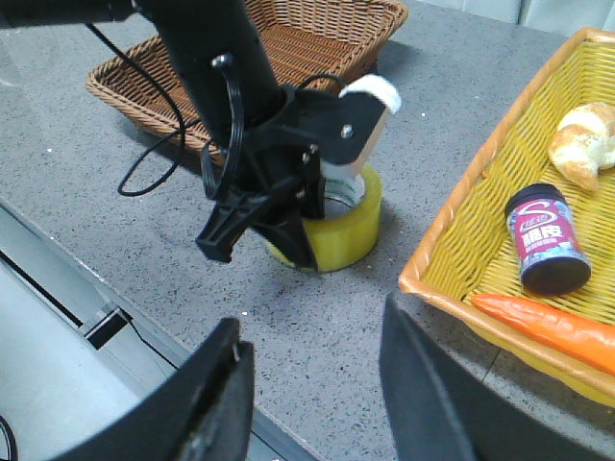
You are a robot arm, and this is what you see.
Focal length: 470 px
[request] Turn the image a quarter turn anticlockwise: which of the carrot or the croissant is then nearer the right-hand edge?
[reply] The carrot
[request] Pushing it toward the image centre, which direction does the croissant go: left or right?
[reply] Left
[request] Viewed in portrait after an anticlockwise quarter-turn, does the carrot lie toward the bottom or top?
[reply] Top
[request] Someone facing the camera is told to glance toward the croissant. With 12 o'clock straight ahead, should they glance nearer 3 o'clock or 9 o'clock?
[reply] 9 o'clock
